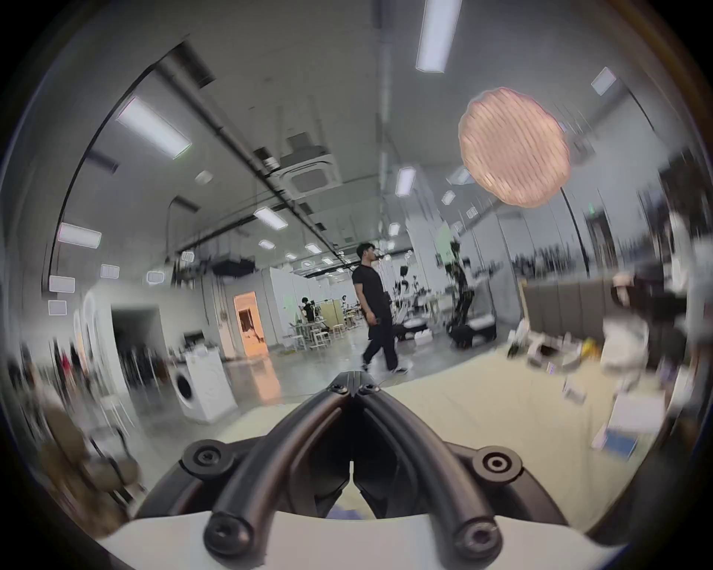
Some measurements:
At what distance from the camera does the point at (381, 101) appear? ~3.51 m
Please tell me whether the point at (190, 162) or the point at (240, 263) is farther from the camera. the point at (240, 263)
depth of the point at (183, 235) ~6.21 m
